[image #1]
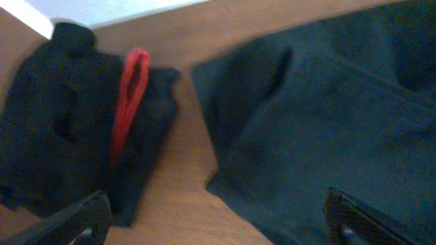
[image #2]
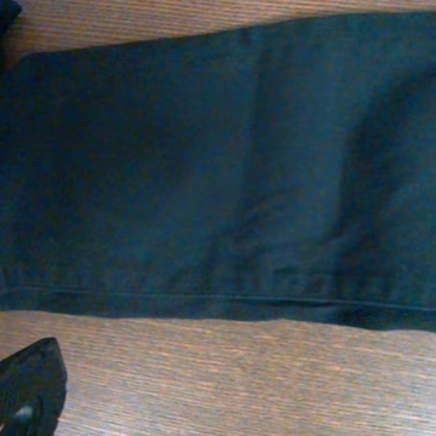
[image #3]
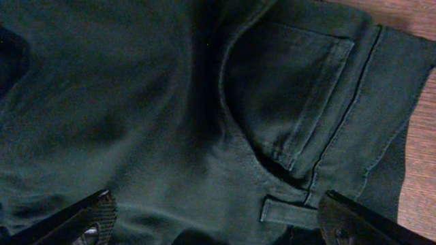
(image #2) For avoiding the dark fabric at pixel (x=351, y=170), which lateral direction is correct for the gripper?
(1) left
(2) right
(1) left
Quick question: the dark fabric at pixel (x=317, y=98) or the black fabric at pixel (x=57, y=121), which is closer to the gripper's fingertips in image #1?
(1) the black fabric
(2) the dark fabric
(2) the dark fabric
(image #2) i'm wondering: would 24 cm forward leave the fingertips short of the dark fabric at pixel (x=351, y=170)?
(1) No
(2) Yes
(1) No
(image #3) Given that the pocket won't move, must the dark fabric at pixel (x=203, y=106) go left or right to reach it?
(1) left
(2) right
(2) right
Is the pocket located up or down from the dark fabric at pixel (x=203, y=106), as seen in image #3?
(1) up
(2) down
(1) up
